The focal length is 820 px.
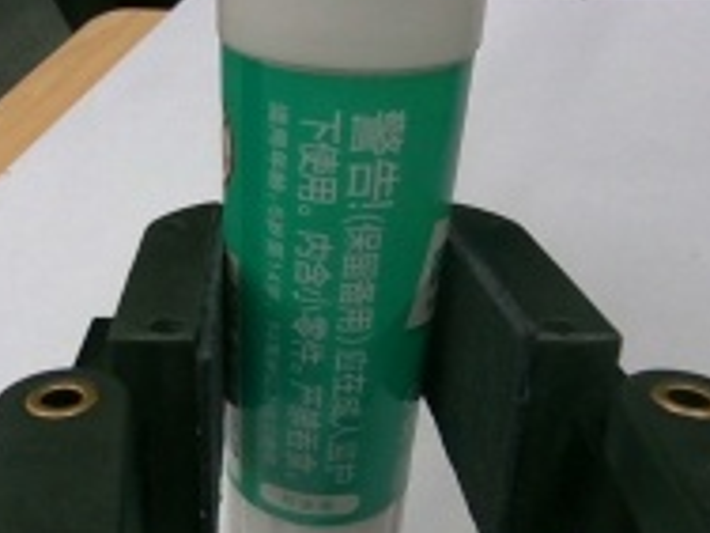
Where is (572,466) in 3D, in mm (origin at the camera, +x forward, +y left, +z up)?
(85, -22, -21)

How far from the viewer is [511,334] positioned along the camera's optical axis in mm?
83

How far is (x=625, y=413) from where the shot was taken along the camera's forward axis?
77 mm

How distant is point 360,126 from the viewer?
86mm

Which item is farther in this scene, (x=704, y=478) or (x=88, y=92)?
(x=88, y=92)

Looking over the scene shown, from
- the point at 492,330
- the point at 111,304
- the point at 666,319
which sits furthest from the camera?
the point at 111,304

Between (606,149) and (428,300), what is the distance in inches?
10.76

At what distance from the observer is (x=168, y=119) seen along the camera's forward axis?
17.30 inches

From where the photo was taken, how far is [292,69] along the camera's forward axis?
0.274ft

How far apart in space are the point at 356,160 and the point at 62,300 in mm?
292

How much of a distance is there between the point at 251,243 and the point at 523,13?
384 millimetres

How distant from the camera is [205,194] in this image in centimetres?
38.5

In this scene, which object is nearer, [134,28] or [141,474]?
[141,474]

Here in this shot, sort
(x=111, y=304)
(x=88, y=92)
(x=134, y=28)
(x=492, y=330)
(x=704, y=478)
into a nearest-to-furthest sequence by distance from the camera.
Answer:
(x=704, y=478)
(x=492, y=330)
(x=111, y=304)
(x=88, y=92)
(x=134, y=28)

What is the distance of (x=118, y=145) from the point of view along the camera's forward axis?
431 millimetres

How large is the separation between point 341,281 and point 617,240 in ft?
0.791

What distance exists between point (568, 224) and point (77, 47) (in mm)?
392

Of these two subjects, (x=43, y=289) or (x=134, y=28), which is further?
(x=134, y=28)

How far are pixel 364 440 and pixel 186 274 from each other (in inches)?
1.25

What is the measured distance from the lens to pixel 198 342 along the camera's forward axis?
79mm

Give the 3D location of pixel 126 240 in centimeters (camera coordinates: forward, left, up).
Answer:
(37.1, 10.6, 1.2)

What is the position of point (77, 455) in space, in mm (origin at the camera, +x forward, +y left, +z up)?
(64, 22, -15)

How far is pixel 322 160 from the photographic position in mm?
88
